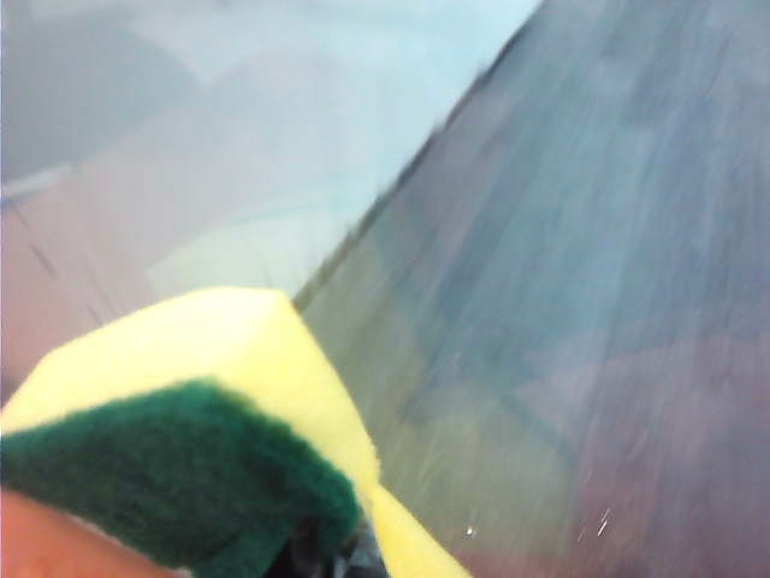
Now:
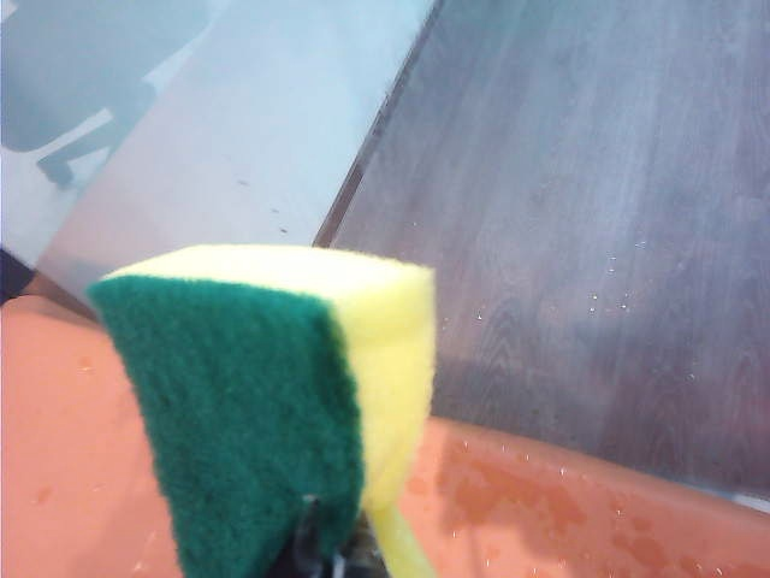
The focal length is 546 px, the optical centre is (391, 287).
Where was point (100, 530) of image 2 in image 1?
out of view
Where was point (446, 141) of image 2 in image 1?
[412, 274]
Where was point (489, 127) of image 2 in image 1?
[456, 269]
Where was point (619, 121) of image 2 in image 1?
[583, 289]
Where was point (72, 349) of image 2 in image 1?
out of view
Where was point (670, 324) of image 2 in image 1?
[619, 516]
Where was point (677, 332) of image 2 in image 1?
[626, 528]
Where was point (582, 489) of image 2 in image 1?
out of view
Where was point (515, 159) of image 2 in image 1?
[477, 306]
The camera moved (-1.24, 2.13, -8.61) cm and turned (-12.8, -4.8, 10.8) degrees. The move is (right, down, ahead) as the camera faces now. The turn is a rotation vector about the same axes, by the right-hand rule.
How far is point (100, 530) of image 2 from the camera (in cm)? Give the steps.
In image 1: out of view, so can't triangulate
Depth ≈ 34.7 cm
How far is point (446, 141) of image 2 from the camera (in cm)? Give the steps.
In image 1: (412, 274)
Lens distortion: small
With the camera's turn undone = (412, 274) rotated by (12.8, 4.8, -10.8) degrees = (445, 141)
Parallax in x = 445 − 446 = -1 px, too small to triangulate
Depth ≈ 141.0 cm
